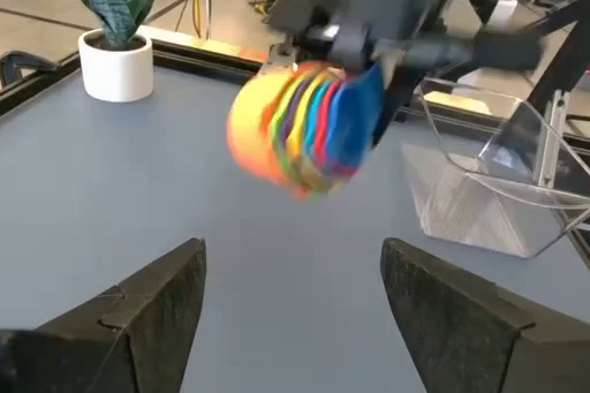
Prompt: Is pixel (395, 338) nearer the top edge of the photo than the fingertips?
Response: No.

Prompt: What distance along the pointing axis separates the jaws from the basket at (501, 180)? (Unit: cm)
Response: 22.1 centimeters.

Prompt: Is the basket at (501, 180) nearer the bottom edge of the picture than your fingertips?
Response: No.

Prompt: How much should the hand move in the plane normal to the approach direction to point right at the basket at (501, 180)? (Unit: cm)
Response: Right 20.6 centimeters, down 5.1 centimeters.

